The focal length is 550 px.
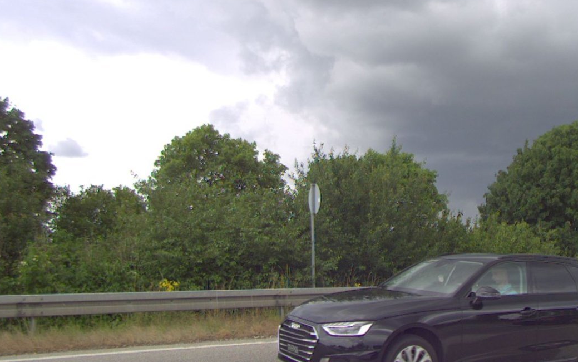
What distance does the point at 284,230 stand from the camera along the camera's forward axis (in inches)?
453

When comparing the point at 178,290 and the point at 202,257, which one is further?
the point at 202,257

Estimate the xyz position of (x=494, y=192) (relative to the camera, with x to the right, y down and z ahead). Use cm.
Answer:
(1426, 69, 3686)

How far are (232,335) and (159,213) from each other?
2.93 meters

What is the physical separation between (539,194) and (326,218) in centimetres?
2448

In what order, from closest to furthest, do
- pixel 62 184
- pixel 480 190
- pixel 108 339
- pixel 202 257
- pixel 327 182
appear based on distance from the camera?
pixel 108 339 → pixel 202 257 → pixel 327 182 → pixel 62 184 → pixel 480 190

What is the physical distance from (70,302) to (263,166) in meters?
25.4

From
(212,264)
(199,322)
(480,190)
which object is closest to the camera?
(199,322)

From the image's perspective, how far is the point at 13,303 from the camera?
26.8 feet

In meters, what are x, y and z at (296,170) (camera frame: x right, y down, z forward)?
(0.24, -0.27, 14.74)

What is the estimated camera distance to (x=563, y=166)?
3319 cm

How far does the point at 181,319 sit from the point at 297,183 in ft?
16.5

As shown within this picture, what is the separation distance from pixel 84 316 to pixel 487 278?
6991 millimetres

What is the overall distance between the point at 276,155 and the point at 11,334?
27.4m

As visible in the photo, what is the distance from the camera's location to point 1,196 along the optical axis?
11084mm

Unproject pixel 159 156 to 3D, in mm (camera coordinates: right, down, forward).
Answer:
(-7662, -1344, 34131)

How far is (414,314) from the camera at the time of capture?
5411 mm

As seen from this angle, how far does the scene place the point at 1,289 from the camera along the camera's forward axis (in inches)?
379

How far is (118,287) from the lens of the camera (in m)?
10.1

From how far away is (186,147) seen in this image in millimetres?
32238

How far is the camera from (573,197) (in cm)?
3232

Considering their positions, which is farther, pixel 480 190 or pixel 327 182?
pixel 480 190
